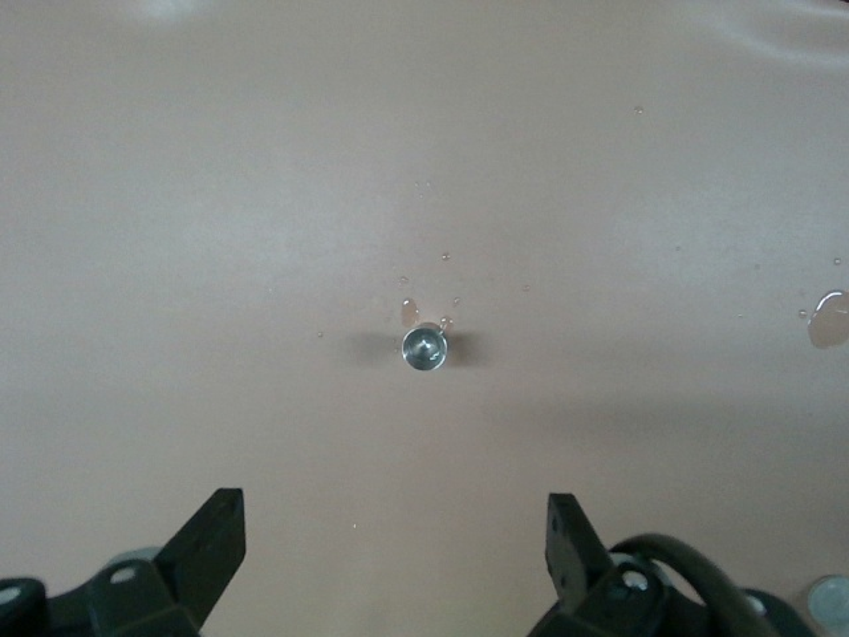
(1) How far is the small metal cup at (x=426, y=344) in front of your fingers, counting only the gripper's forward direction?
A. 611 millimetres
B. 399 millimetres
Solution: B
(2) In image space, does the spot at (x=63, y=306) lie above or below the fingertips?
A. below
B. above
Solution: B
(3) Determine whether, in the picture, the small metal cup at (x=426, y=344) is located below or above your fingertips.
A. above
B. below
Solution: A
